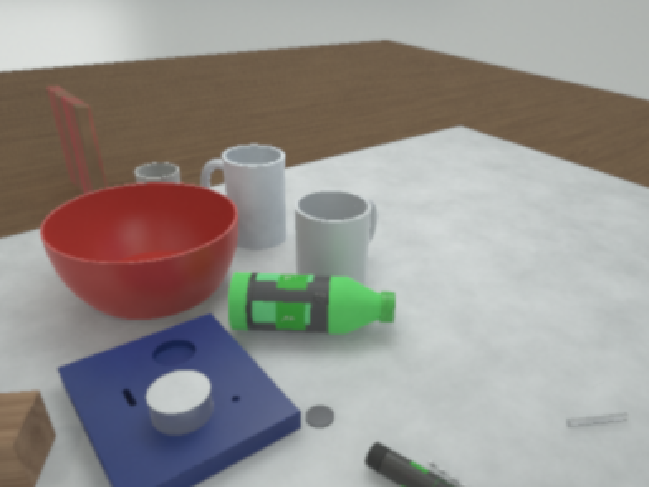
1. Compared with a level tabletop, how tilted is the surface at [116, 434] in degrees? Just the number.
0
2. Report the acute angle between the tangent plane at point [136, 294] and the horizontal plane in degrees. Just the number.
77
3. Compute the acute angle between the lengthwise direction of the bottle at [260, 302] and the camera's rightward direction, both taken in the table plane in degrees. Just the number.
4
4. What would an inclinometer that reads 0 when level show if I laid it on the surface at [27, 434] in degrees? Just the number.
89
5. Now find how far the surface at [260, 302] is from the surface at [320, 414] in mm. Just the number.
116
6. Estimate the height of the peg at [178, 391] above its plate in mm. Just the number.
21
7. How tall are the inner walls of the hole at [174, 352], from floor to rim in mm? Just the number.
8
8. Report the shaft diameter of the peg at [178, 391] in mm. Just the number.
42
